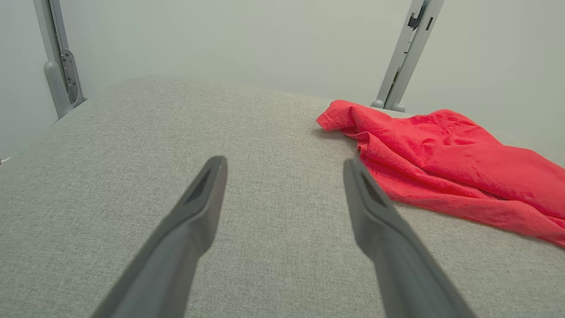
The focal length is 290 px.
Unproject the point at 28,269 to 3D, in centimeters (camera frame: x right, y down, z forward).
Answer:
(-19.6, 8.5, 21.3)

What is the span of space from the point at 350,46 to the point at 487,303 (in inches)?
29.03

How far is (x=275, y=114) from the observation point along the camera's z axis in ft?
1.466

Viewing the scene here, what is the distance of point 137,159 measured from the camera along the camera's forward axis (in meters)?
0.318

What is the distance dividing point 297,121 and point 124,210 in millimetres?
267

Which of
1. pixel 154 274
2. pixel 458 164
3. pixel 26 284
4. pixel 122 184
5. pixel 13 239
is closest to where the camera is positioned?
pixel 154 274

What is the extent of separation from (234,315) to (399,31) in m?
0.843

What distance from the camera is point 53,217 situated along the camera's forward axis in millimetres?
248

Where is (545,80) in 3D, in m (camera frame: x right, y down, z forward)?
(0.798, -0.238, 0.861)

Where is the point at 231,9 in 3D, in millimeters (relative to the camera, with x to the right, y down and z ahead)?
(-141, -414, 783)

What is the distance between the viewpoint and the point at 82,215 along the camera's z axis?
25.4 cm

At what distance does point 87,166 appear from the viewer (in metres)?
0.302

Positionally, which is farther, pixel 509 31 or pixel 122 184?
pixel 509 31

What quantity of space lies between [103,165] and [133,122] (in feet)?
0.304

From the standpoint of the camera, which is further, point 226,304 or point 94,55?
point 94,55

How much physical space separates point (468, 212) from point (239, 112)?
0.317 metres

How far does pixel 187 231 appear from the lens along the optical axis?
0.245 ft

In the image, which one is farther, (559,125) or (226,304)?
(559,125)

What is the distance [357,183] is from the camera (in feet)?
0.305

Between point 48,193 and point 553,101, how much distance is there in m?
1.271

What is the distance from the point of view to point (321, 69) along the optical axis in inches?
34.49

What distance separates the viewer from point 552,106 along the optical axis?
906 millimetres

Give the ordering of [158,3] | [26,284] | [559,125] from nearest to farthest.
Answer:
[26,284]
[158,3]
[559,125]
